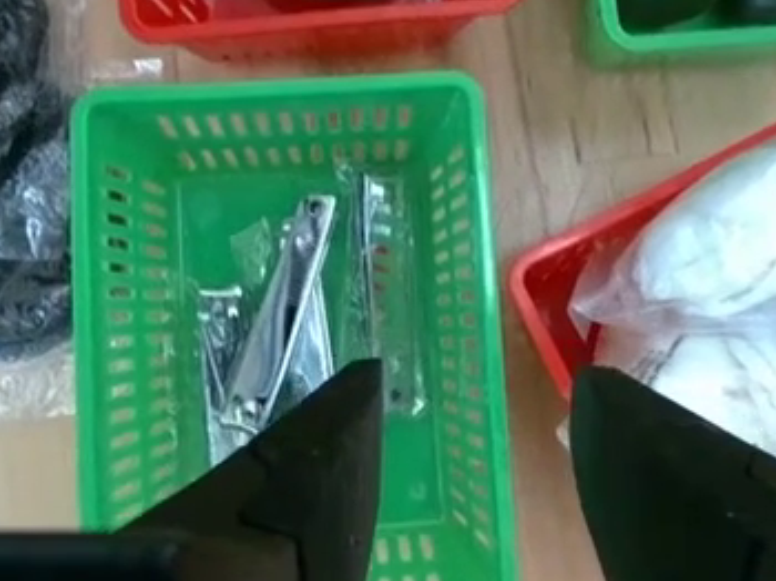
### Along the approach direction, how far must the gripper still advance to reach the red basket @ (253, 27)?
(A) 0.113m
(B) 0.241m
(C) 0.025m
(D) 0.053m
A

### If you want to line up with the green basket @ (198, 156), is it a left or a right move?
(A) right
(B) left
B

### Move the end effector until it points at the red basket @ (253, 27) — how far in each direction, sideways and vertical?
(A) right 0.053m / down 0.047m
(B) left 0.053m / down 0.047m
(C) right 0.053m / up 0.047m
(D) left 0.053m / up 0.047m
D

